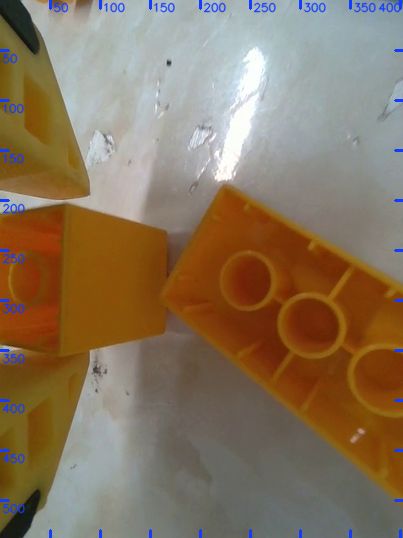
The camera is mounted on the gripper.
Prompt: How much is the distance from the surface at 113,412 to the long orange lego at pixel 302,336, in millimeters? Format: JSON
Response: {"estimate_mm": 76}

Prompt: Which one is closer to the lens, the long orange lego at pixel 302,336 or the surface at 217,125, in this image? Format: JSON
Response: {"estimate": "long orange lego at pixel 302,336"}

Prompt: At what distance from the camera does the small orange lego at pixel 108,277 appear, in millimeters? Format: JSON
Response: {"estimate_mm": 78}

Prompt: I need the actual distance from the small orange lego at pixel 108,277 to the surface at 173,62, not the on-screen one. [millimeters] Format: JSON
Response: {"estimate_mm": 78}

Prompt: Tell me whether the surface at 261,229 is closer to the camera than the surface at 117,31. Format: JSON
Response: {"estimate": true}

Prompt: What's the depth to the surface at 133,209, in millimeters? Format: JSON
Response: {"estimate_mm": 113}

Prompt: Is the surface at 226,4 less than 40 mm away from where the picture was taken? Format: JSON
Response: {"estimate": false}

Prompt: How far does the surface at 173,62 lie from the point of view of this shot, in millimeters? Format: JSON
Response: {"estimate_mm": 109}

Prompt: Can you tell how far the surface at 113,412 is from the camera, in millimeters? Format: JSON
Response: {"estimate_mm": 114}

